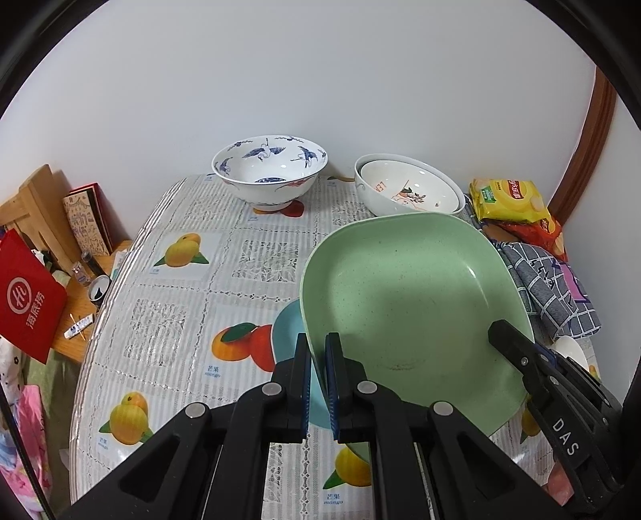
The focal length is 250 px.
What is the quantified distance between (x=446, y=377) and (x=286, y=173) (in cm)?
40.4

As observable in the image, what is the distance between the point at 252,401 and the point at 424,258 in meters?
0.141

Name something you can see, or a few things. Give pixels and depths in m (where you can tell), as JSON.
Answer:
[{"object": "pale green square plate", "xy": [408, 296], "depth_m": 0.150}, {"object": "blue-and-white bird bowl", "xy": [269, 168], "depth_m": 0.415}, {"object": "round table", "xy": [172, 288], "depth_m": 0.277}, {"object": "red bag", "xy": [28, 296]}, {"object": "light blue plate", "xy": [287, 332], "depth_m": 0.236}]

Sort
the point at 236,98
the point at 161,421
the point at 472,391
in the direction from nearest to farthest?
the point at 472,391 < the point at 161,421 < the point at 236,98

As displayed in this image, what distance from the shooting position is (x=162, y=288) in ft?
0.905

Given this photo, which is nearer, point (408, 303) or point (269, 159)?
point (408, 303)

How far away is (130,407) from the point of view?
0.598 ft

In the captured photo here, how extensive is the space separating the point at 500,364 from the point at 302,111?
0.457 m

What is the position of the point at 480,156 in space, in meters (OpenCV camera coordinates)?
(0.357, -0.268, 0.402)

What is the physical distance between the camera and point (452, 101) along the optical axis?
324 millimetres

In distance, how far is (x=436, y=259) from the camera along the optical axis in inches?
6.27

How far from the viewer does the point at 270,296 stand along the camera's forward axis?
284mm

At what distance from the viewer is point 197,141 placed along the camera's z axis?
0.397 metres

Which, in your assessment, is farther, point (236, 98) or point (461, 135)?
point (461, 135)

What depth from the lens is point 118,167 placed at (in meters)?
0.405

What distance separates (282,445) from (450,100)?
1.909ft

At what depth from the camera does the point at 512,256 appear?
30.9 cm

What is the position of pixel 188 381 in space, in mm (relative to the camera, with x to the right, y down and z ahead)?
(-131, 106, 214)
